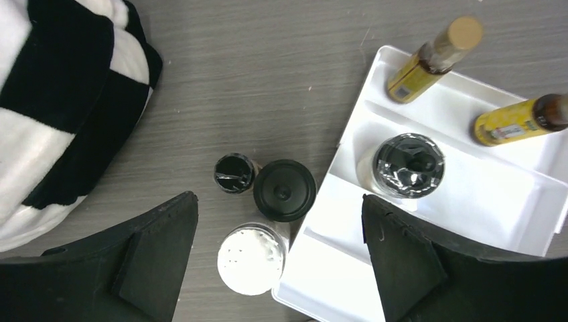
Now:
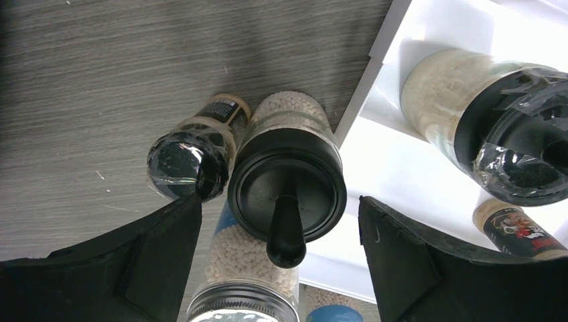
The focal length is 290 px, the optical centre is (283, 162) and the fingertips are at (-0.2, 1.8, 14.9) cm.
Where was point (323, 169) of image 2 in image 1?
[305, 175]
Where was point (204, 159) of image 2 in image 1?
[245, 165]
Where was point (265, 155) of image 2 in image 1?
[275, 166]
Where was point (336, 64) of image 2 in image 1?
[317, 151]
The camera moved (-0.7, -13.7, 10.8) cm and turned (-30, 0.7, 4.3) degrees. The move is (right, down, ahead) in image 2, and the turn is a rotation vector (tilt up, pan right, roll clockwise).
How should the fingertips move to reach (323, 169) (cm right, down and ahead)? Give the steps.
In image 1: (305, 175)
Lens distortion: small
With the camera's turn undone = (305, 175) rotated by (30, -0.7, -4.3) degrees = (299, 10)
Shift in y = 10 − 169 = -159 px
Pixels from centre = 10 − 162 = -152 px
Depth = (focal length × move down − pixels from centre × move ahead) ÷ shift = (290 × (-13.7) − (-152) × 10.8) ÷ (-159) = (-3973 − (-1641.6)) ÷ (-159) = -2331.4 ÷ (-159) = 14.7 cm
Right of the camera = (x − centre x) × depth ÷ focal length = (323 − 283) × 14.7 ÷ 290 = 2.0 cm
Down from the camera = (y − centre y) × depth ÷ focal length = (169 − 162) × 14.7 ÷ 290 = 0.4 cm
From the fingertips = (right, down, depth) − fingertips = (2.0, 0.4, 14.7) − (-0.2, 1.8, 14.9) = (2.2, -1.4, -0.2) cm
Is that point where the fingertips would close? maybe
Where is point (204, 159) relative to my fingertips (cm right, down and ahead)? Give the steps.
In image 1: (245, 165)
Lens distortion: small
With the camera's turn undone = (245, 165) rotated by (30, -0.7, -4.3) degrees = (230, 2)
Shift in y = 2 − 159 = -157 px
Pixels from centre = 2 − 162 = -160 px
Depth = (focal length × move down − pixels from centre × move ahead) ÷ shift = (290 × (-13.7) − (-160) × 10.8) ÷ (-157) = (-3973 − (-1728)) ÷ (-157) = -2245 ÷ (-157) = 14.3 cm
Right of the camera = (x − centre x) × depth ÷ focal length = (204 − 283) × 14.3 ÷ 290 = -3.9 cm
Down from the camera = (y − centre y) × depth ÷ focal length = (159 − 162) × 14.3 ÷ 290 = -0.1 cm
From the fingertips = (right, down, depth) − fingertips = (-3.9, -0.1, 14.3) − (-0.2, 1.8, 14.9) = (-3.7, -1.9, -0.6) cm
Is that point where the fingertips would close? maybe
